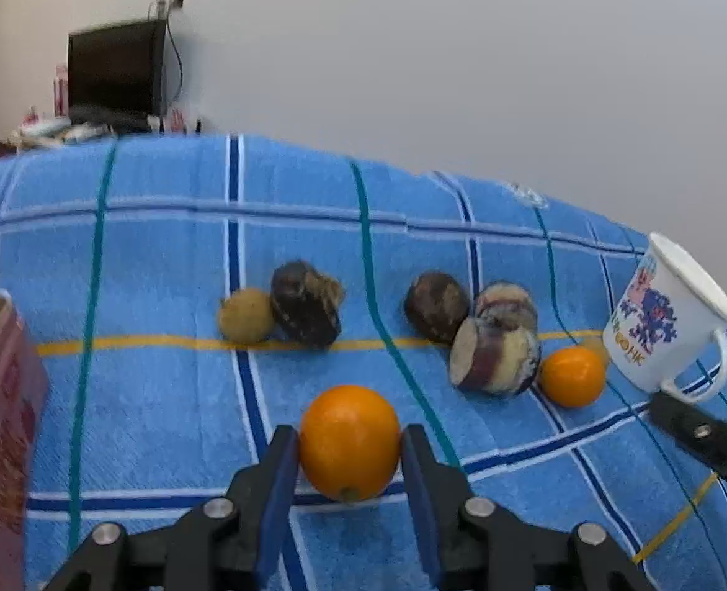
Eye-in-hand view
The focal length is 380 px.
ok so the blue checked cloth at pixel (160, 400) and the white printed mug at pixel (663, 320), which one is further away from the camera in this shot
The white printed mug
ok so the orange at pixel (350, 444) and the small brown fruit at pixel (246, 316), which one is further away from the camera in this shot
The small brown fruit
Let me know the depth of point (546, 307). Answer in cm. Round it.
27 cm
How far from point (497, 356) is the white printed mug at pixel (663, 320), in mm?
153 mm
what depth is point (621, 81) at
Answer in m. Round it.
0.77 m
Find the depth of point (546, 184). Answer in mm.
1033 mm
